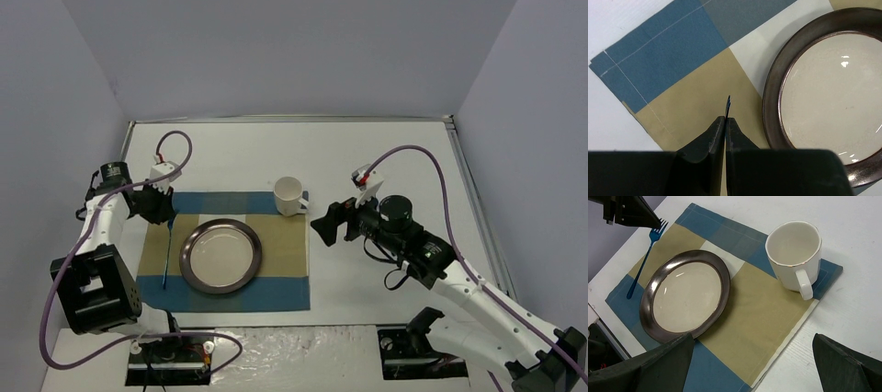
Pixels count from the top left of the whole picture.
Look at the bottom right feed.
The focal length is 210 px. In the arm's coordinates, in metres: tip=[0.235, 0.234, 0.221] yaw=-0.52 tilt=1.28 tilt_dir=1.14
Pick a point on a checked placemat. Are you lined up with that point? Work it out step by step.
Checked placemat: pixel (758, 320)
Going straight down, the gripper lands at: (791, 371)
Gap right in the picture ~ -0.054 m
Gap up in the picture ~ 0.096 m
Picture right, in the arm's axes = (cos(yaw), sin(yaw)) = (cos(-0.52), sin(-0.52)) = (0.868, -0.497)
Picture up, in the arm's axes = (-sin(yaw), cos(yaw)) = (0.497, 0.868)
Move = gap right * picture right + gap up * picture up = -0.054 * (0.868, -0.497) + 0.096 * (0.497, 0.868) = (0.001, 0.110) m
Goal = tip + move = (0.235, 0.234) + (0.001, 0.110) = (0.236, 0.344) m
Length of the move = sqrt(0.001**2 + 0.110**2) = 0.110 m
Lined up (within 0.02 m)? 0.110 >= 0.02, so no
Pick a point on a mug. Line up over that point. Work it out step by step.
Mug: pixel (792, 250)
Going straight down, the gripper lands at: (791, 371)
Gap right in the picture ~ 0.025 m
Gap up in the picture ~ 0.193 m
Picture right, in the arm's axes = (cos(yaw), sin(yaw)) = (cos(-0.52), sin(-0.52)) = (0.868, -0.497)
Picture up, in the arm's axes = (-sin(yaw), cos(yaw)) = (0.497, 0.868)
Move = gap right * picture right + gap up * picture up = 0.025 * (0.868, -0.497) + 0.193 * (0.497, 0.868) = (0.118, 0.155) m
Goal = tip + move = (0.235, 0.234) + (0.118, 0.155) = (0.353, 0.389) m
Length of the move = sqrt(0.118**2 + 0.155**2) = 0.195 m
Lined up already (within 0.02 m)? 0.195 >= 0.02, so no
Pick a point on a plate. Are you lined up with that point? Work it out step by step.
Plate: pixel (686, 296)
Going straight down, the gripper lands at: (791, 371)
Gap right in the picture ~ -0.219 m
Gap up in the picture ~ 0.166 m
Picture right, in the arm's axes = (cos(yaw), sin(yaw)) = (cos(-0.52), sin(-0.52)) = (0.868, -0.497)
Picture up, in the arm's axes = (-sin(yaw), cos(yaw)) = (0.497, 0.868)
Move = gap right * picture right + gap up * picture up = -0.219 * (0.868, -0.497) + 0.166 * (0.497, 0.868) = (-0.108, 0.253) m
Goal = tip + move = (0.235, 0.234) + (-0.108, 0.253) = (0.127, 0.487) m
Length of the move = sqrt((-0.108)**2 + 0.253**2) = 0.275 m
Lined up (within 0.02 m)? 0.275 >= 0.02, so no
